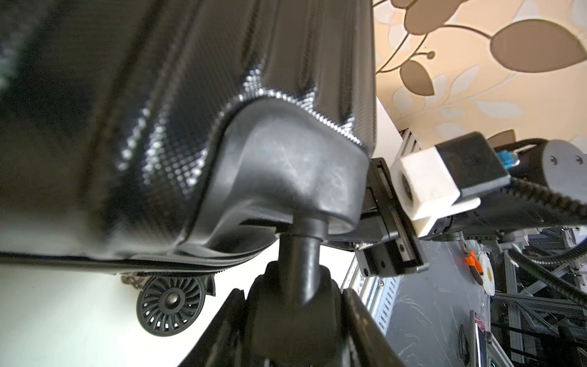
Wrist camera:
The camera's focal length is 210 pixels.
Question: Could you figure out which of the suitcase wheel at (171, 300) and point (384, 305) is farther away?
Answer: The more distant is point (384, 305).

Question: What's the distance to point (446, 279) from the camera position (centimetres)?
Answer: 53.7 centimetres or so.

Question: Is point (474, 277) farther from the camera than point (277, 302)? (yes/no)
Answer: yes

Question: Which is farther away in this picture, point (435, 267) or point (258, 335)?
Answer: point (435, 267)

